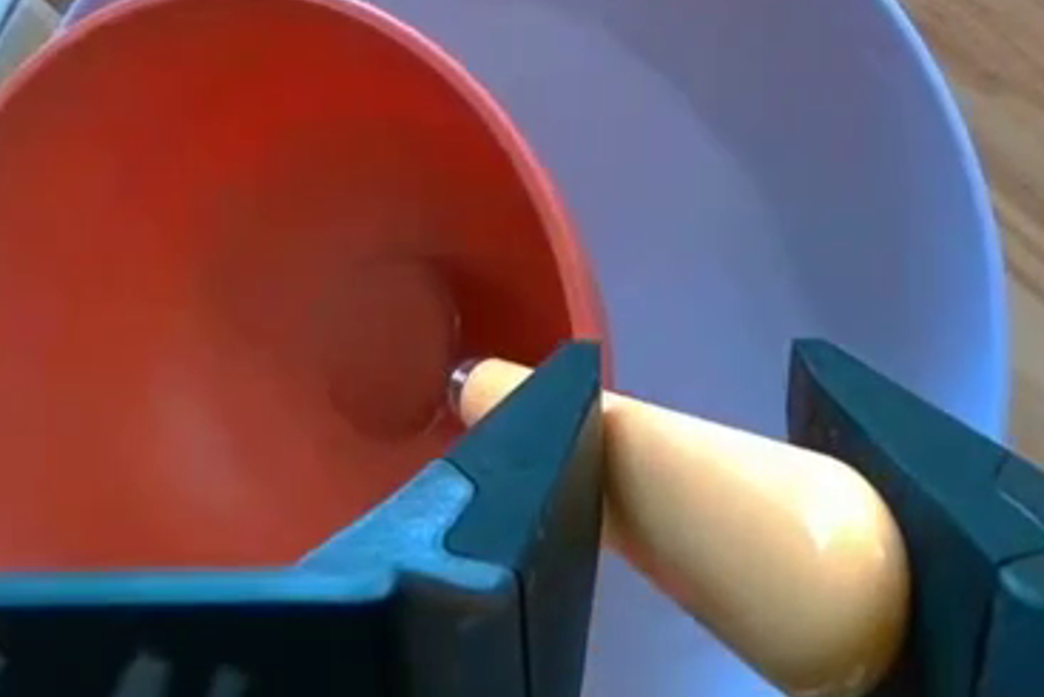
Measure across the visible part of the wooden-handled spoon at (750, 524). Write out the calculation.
Actual size ≈ 1.9 cm
Edges: (683, 604), (812, 453)
Apparent size = √((812 - 683)² + (604 - 453)²) = 199 px
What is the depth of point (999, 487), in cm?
7.0
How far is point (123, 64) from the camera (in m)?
0.18
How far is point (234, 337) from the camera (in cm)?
24.0
